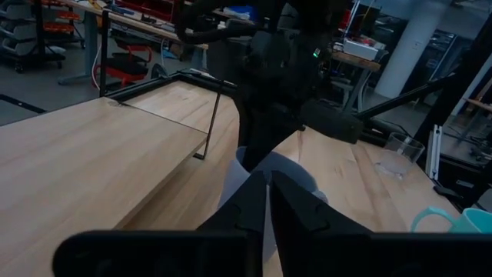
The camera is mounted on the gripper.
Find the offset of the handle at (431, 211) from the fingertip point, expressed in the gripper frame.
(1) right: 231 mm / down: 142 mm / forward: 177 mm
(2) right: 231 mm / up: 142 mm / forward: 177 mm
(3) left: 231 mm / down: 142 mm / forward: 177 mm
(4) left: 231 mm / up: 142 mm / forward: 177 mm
(1)
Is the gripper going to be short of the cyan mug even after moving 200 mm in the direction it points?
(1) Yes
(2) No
(2)
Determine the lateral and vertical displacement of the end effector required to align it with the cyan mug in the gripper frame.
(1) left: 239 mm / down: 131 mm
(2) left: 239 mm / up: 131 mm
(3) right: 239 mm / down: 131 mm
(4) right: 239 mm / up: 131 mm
(3)
